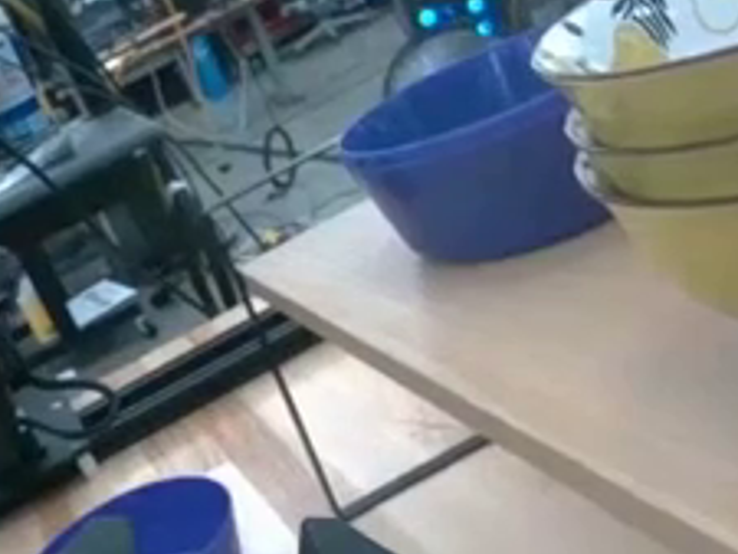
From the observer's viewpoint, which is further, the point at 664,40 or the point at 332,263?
the point at 332,263

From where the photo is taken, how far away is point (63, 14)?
164.8 centimetres

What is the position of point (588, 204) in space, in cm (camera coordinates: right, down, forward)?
(6.8, -2.3, 37.8)

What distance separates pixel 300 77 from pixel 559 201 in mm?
4022

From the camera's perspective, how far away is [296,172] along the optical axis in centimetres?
433.3

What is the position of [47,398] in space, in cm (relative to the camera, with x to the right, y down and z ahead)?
(-25.1, 9.4, 80.0)

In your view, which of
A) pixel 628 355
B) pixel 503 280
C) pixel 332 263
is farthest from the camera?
pixel 332 263

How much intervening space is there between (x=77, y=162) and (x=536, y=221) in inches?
37.97

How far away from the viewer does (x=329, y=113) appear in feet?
14.258

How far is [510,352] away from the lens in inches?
12.60

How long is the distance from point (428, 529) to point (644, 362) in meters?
0.273

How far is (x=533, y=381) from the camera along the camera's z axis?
298 mm

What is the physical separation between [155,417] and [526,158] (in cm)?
48.7

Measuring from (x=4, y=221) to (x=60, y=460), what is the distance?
528 millimetres

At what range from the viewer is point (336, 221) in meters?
0.515

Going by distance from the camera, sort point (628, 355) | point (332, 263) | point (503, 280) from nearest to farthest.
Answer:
point (628, 355) → point (503, 280) → point (332, 263)

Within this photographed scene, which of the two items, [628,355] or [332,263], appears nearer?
[628,355]

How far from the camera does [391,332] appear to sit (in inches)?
14.49

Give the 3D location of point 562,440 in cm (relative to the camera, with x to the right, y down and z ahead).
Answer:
(4.3, 3.9, 26.4)

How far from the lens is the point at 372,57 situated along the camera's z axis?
434.5 cm

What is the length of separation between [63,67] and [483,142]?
140.8 centimetres

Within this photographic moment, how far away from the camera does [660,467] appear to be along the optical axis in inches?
9.44
